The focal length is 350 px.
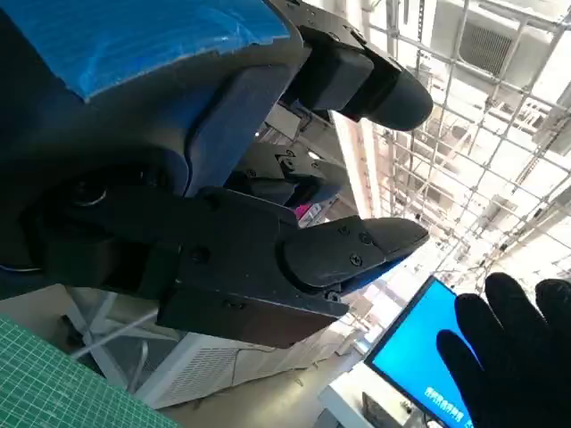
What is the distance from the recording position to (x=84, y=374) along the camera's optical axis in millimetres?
386

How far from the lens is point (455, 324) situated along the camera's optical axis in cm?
107.0

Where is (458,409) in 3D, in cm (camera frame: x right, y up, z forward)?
(51.1, -56.9, 101.8)

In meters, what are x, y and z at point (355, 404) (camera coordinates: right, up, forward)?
(0.202, -0.535, 0.987)

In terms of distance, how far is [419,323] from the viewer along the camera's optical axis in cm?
107.6

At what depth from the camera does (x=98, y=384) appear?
39.1 cm

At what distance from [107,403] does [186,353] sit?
1.088 meters

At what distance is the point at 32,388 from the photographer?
321 mm

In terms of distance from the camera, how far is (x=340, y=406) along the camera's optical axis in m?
0.966

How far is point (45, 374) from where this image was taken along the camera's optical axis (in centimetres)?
34.6

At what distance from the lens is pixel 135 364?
1.395m

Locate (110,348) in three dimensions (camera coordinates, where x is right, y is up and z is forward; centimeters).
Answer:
(-71.5, -54.2, 142.6)

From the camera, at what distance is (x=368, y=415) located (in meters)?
0.997
